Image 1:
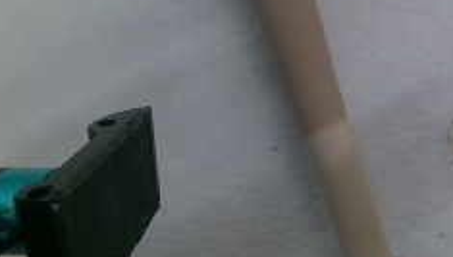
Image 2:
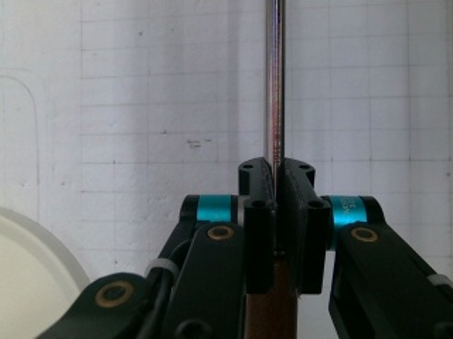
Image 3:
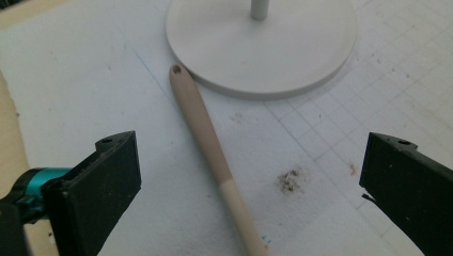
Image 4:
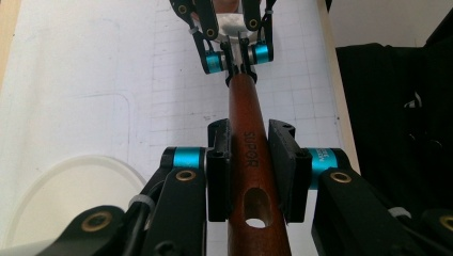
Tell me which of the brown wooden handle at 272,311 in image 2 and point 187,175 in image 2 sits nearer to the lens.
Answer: brown wooden handle at 272,311 in image 2
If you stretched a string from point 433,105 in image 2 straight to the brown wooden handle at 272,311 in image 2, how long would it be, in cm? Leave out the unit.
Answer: 16.5
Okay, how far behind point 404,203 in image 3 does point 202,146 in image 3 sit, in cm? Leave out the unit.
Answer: 13.3
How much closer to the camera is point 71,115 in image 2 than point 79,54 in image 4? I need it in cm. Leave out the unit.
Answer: 15.1
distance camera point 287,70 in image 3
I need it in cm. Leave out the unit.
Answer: 22.2
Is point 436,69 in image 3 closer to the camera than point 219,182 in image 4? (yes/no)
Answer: No.
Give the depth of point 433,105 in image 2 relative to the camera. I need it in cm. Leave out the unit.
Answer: 18.0
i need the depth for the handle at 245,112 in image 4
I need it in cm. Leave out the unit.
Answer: 13.9
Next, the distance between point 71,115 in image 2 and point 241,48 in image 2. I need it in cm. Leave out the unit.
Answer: 12.3
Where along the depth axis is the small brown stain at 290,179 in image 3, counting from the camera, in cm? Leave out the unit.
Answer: 19.1
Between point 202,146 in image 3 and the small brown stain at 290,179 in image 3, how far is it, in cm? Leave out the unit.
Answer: 7.8
